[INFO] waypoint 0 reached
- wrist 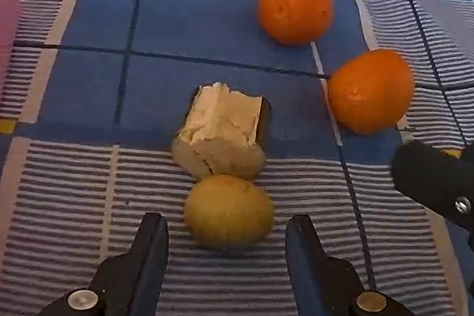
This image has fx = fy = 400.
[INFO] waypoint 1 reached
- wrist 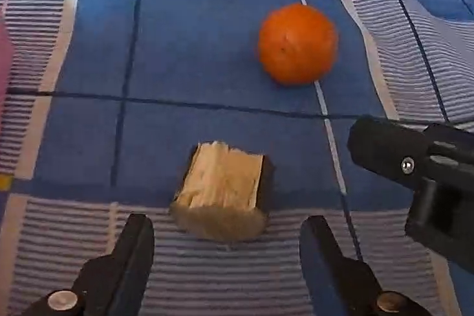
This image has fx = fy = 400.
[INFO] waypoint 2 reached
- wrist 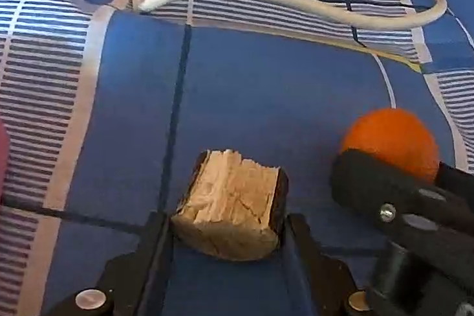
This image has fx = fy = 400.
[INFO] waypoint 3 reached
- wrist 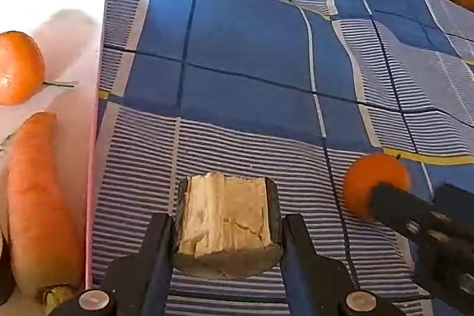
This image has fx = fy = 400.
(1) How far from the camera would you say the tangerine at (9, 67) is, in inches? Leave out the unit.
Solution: 7.1
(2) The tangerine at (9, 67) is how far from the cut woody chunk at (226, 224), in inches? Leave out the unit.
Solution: 5.7
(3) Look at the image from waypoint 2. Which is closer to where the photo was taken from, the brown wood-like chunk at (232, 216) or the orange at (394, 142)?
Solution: brown wood-like chunk
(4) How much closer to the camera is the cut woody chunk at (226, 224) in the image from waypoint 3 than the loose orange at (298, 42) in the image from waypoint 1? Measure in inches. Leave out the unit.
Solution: 2.8
